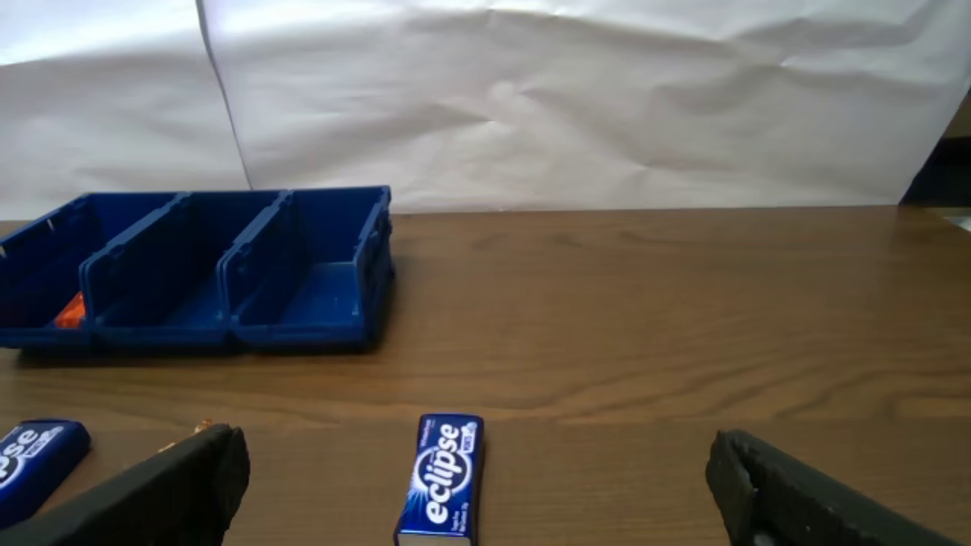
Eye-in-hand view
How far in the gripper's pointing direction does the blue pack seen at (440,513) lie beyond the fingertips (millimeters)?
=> 88
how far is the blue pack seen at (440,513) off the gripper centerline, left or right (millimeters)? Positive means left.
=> 23
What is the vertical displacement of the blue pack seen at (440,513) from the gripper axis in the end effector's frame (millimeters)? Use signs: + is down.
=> 146
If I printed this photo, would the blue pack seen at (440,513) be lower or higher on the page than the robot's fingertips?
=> lower
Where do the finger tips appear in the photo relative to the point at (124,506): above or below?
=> above
